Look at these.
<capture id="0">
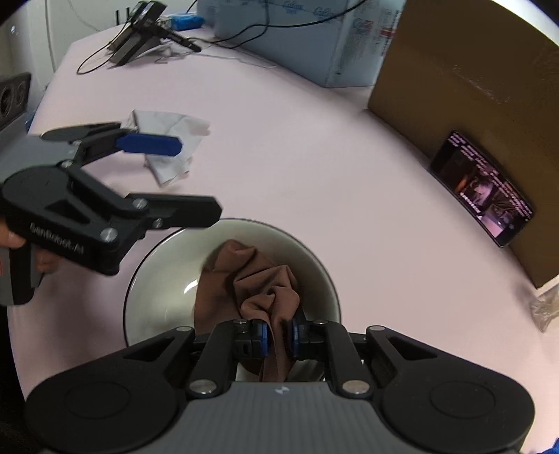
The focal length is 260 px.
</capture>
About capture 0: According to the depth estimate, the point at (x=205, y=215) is 146 millimeters from the camera.
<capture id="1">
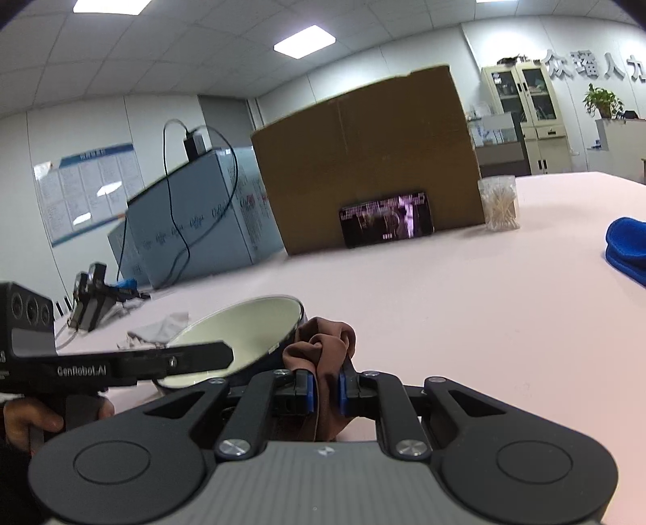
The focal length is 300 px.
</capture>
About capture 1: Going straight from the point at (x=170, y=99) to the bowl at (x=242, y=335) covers 4044 millimeters.
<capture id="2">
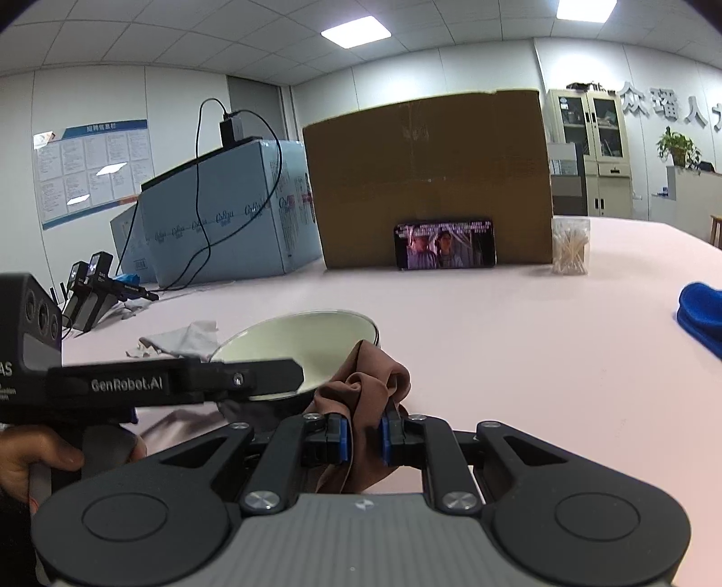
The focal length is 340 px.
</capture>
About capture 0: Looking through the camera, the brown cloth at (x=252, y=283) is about 142 millimeters away.
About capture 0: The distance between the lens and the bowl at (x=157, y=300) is 144 millimeters.
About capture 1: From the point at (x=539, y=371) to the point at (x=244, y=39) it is 3549 millimeters.
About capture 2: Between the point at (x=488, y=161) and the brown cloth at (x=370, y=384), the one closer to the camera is the brown cloth at (x=370, y=384).
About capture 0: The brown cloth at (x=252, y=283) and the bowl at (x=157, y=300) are 60 millimeters apart.
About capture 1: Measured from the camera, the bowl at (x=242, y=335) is 234 millimeters away.
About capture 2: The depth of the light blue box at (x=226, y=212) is 658 millimeters.
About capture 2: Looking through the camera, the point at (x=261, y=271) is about 694 millimeters away.
